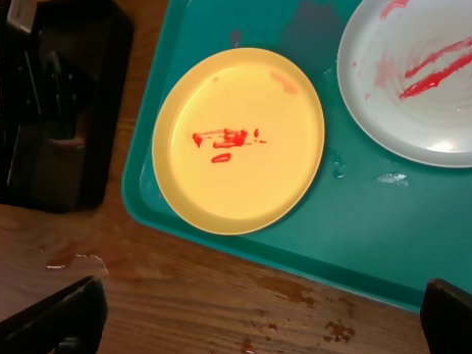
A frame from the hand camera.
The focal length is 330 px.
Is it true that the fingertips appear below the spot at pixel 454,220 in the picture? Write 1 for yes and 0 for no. 1.
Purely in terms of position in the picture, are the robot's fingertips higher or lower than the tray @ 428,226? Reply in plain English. In the picture, the robot's fingertips appear lower than the tray @ 428,226.
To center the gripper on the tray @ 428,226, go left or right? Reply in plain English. Relative to the end effector, the tray @ 428,226 falls on the right.
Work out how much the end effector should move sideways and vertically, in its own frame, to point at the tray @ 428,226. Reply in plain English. The sideways and vertical offset from the gripper's axis to the tray @ 428,226 is 13.6 cm right and 8.1 cm down.
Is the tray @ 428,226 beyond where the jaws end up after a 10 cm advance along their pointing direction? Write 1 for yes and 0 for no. 1
